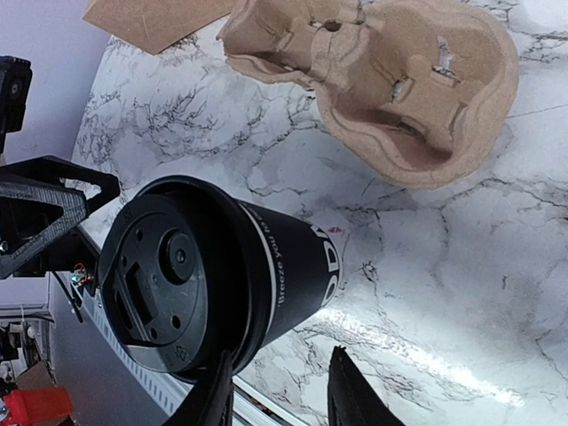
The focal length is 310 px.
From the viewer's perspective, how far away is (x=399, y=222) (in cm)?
17.5

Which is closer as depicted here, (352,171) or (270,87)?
(352,171)

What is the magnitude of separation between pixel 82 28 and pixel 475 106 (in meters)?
0.721

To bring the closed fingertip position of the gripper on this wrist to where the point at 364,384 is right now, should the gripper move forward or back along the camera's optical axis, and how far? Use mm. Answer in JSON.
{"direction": "back", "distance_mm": 23}

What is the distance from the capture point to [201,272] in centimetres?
9.0

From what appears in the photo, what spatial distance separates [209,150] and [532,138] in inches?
10.12

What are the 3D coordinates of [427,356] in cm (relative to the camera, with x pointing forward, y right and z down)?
(15.4, 9.0, 8.8)

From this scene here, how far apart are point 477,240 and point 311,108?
14.6 centimetres

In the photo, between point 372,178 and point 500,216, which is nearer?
point 500,216

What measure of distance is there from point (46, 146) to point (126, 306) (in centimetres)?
61.2

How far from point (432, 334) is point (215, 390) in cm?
14.0

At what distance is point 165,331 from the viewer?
9.9 centimetres

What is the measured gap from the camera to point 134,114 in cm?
37.8

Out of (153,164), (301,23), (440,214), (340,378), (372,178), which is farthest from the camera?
(153,164)

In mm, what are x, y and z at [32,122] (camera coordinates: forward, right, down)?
(476, -506, -183)

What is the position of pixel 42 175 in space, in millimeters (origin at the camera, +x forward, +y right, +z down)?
(192, -185, -28)

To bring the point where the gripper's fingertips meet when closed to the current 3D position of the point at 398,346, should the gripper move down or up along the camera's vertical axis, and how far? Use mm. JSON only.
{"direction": "down", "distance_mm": 32}

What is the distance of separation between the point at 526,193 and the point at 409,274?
0.085m

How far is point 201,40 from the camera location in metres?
0.310

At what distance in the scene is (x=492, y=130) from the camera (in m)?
0.106

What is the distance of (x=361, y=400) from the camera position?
6.3 cm

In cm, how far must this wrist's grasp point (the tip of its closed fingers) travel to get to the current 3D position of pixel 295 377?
13.2

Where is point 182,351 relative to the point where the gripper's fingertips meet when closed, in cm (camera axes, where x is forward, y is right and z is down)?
(0.0, -3.3, -0.4)

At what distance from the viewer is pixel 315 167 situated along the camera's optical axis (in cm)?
21.2

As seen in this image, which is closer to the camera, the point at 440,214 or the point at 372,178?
the point at 440,214

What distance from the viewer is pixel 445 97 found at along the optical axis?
0.158 metres

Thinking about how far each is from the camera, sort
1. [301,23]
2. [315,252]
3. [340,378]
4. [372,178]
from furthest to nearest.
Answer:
1. [301,23]
2. [372,178]
3. [315,252]
4. [340,378]
